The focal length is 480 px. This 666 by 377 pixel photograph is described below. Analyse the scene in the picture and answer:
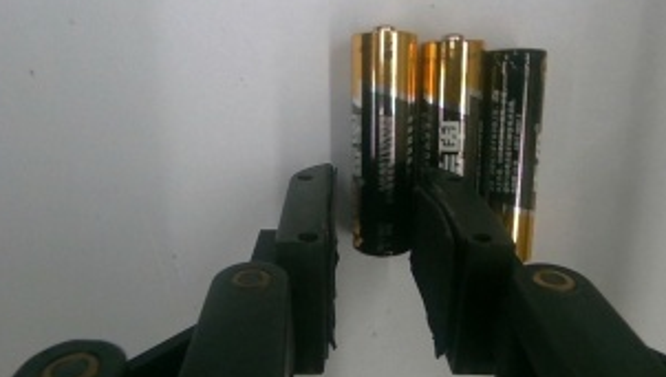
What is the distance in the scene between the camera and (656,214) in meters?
0.129

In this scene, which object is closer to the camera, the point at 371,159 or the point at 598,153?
the point at 371,159

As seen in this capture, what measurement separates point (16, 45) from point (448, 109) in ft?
0.312

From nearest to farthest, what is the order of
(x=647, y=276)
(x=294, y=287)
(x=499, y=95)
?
(x=294, y=287), (x=499, y=95), (x=647, y=276)

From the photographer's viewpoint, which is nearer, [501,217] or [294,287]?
[294,287]

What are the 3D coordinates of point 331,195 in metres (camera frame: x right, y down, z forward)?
(0.000, 0.001, 0.092)

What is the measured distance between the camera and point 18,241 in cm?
11.4

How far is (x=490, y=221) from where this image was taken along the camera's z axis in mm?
76

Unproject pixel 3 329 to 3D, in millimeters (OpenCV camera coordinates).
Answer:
(-82, 35, 118)

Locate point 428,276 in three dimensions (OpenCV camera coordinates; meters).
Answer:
(0.017, 0.016, 0.085)

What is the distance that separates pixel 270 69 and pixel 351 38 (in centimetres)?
2.0

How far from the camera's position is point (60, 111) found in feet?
0.356

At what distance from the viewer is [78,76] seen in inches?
4.22

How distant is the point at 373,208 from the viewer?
0.092 m

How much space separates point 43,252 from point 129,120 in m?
0.039

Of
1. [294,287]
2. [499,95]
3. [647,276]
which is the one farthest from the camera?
[647,276]

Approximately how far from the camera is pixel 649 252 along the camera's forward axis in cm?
13.1

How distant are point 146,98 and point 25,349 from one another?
71mm

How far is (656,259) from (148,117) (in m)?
0.139

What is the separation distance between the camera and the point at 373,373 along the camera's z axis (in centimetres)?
13.1

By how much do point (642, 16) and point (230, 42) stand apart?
100 mm

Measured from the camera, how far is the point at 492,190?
0.108 meters

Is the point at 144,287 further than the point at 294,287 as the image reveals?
Yes
